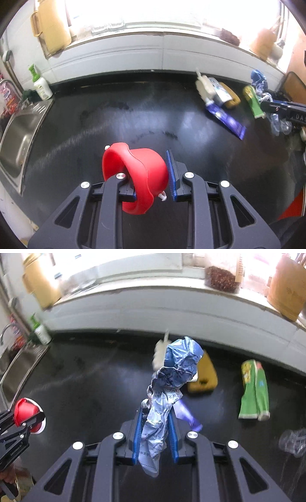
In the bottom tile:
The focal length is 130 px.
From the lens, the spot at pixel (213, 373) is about 267 mm away.
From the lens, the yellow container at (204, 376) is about 265 mm away.
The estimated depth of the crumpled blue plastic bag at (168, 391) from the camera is 126 mm.
